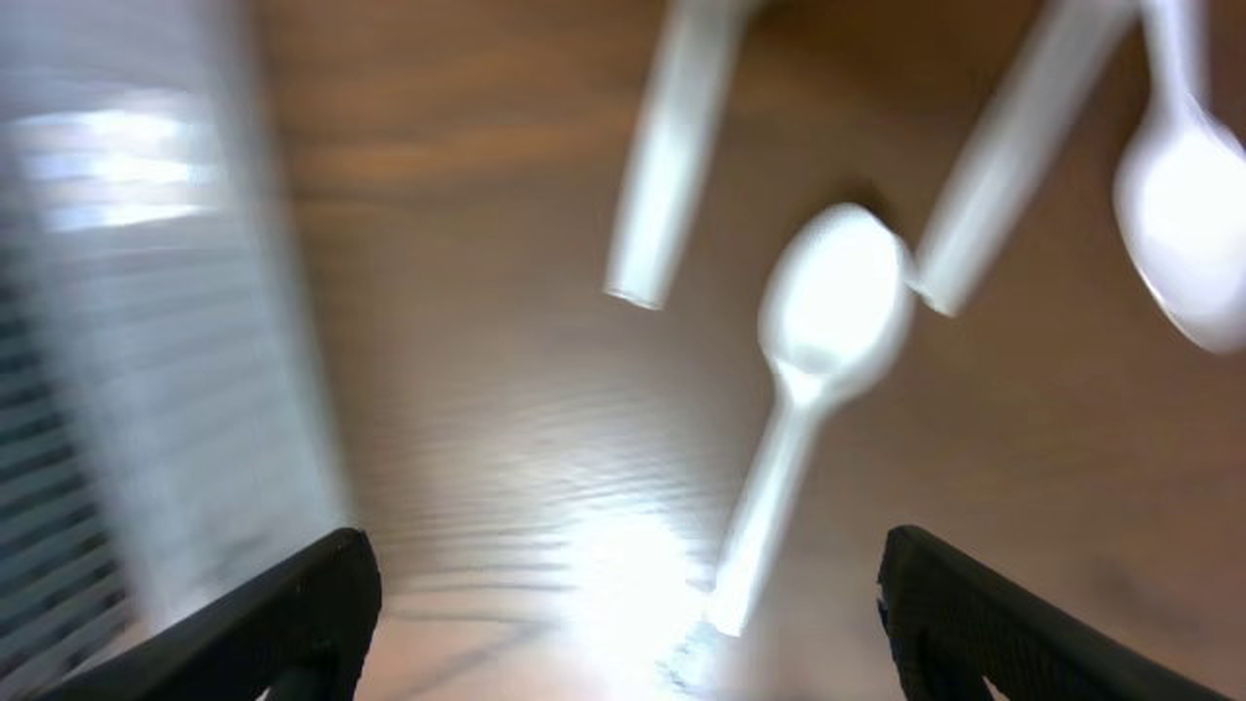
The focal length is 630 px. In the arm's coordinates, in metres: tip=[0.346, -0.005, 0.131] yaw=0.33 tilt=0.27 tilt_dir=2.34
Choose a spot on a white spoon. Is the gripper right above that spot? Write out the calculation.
White spoon: at (838, 310)
Where the gripper would land: (664, 371)
Error right in the picture ~ 0.060 m
Error up in the picture ~ 0.024 m
Picture right, in the arm's axes = (cos(yaw), sin(yaw)) = (cos(0.33), sin(0.33)) = (0.946, 0.324)
Picture up, in the arm's axes = (-sin(yaw), cos(yaw)) = (-0.324, 0.946)
Move = error right * picture right + error up * picture up = 0.060 * (0.946, 0.324) + 0.024 * (-0.324, 0.946) = (0.049, 0.042) m
Target = tip + move = (0.346, -0.005) + (0.049, 0.042) = (0.395, 0.037) m
Length of the move = sqrt(0.049**2 + 0.042**2) = 0.065 m
Lined up (within 0.02 m)? 0.065 >= 0.02, so no
